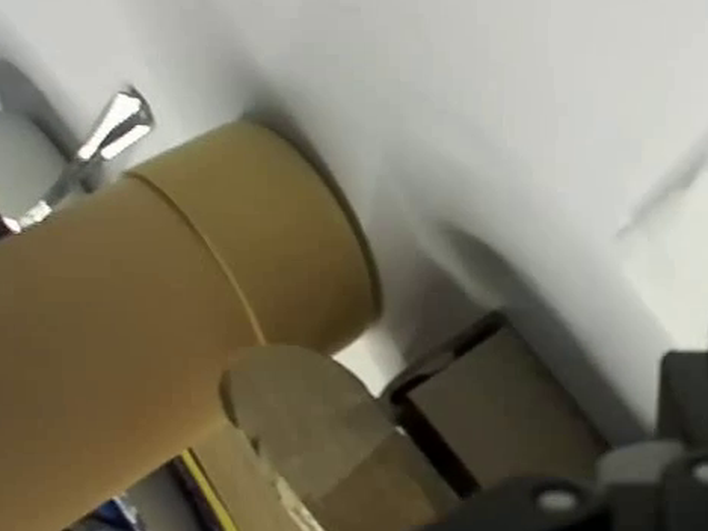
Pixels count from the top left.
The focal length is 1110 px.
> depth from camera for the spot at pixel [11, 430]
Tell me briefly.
The distance between the lens and the spot at pixel [11, 430] is 340mm.
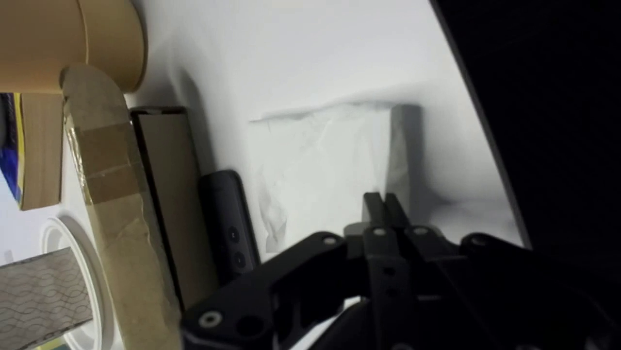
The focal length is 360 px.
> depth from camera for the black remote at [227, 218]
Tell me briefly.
The distance between the lens and the black remote at [227, 218] is 273mm.
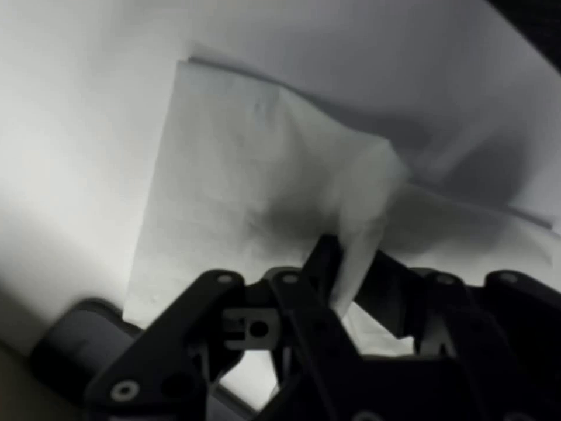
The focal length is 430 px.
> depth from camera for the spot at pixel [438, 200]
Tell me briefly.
The distance between the lens and the spot at pixel [438, 200] is 159mm.
